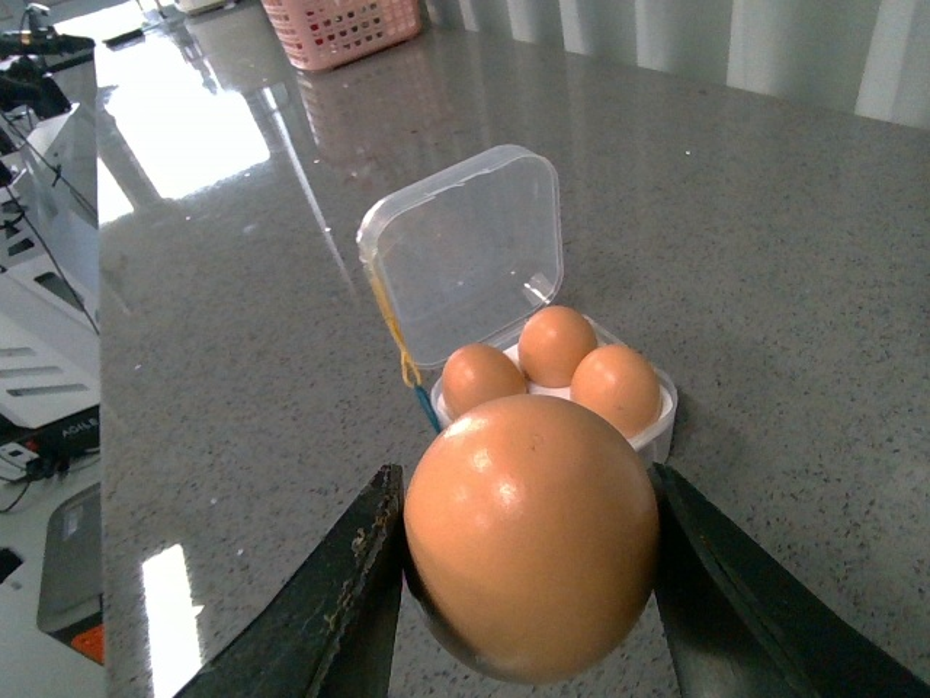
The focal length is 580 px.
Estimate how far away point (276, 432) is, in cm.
36.0
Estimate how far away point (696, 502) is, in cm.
8.6
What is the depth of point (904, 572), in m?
0.22
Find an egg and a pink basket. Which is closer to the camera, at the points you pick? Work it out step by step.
Egg: at (529, 537), depth ~ 7.9 cm
Pink basket: at (340, 28), depth ~ 98.7 cm
Comparison: 7.9 < 98.7
Closer to the camera: egg
